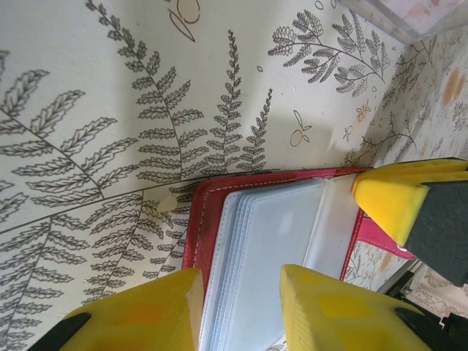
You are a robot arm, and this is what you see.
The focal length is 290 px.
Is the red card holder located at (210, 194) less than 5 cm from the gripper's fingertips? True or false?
True
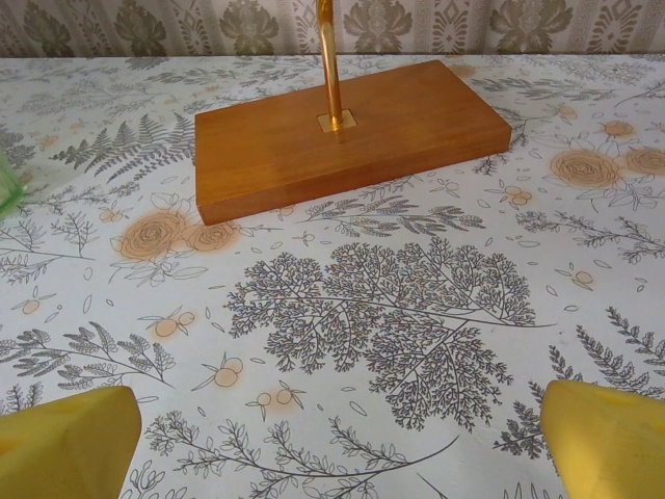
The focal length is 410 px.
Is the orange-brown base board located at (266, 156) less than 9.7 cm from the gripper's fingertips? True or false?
False
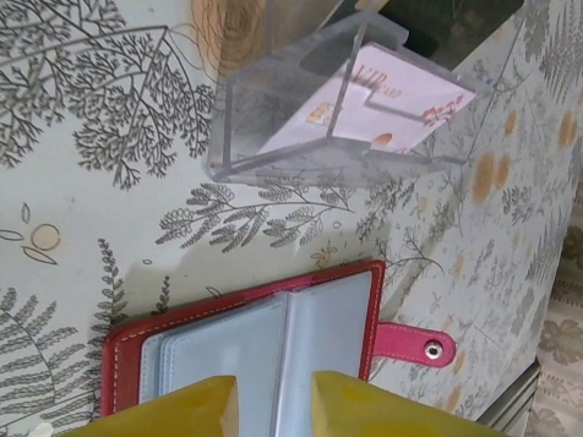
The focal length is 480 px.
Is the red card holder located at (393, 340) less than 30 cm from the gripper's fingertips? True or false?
True
